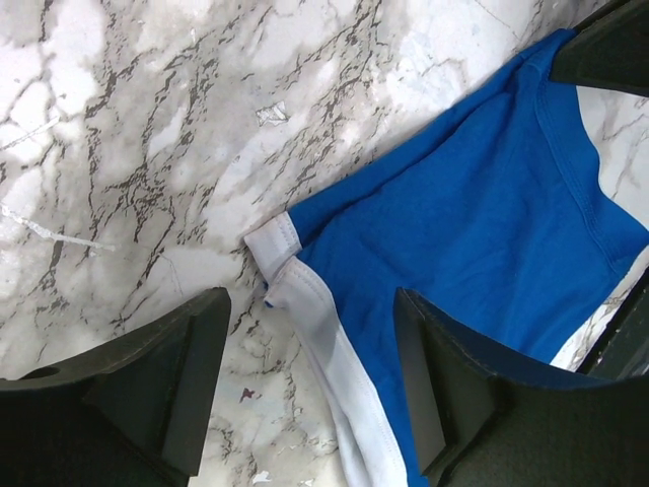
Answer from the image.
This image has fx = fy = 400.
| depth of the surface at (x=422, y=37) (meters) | 0.163 |
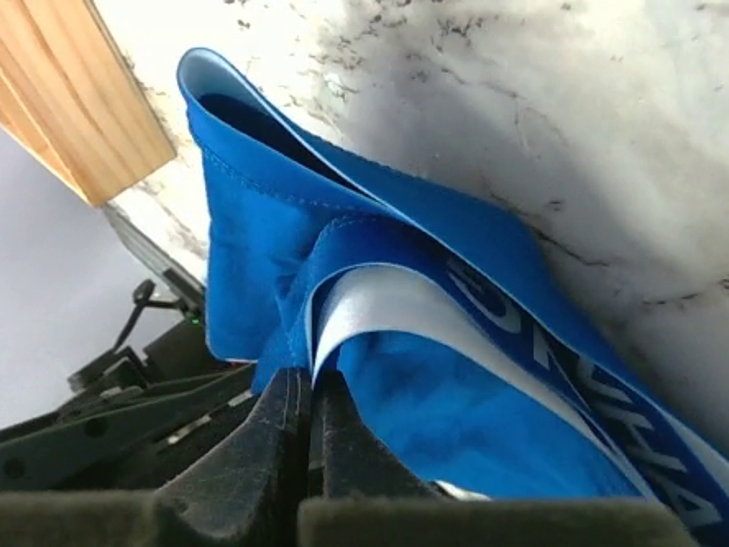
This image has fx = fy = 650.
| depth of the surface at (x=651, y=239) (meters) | 0.108 |
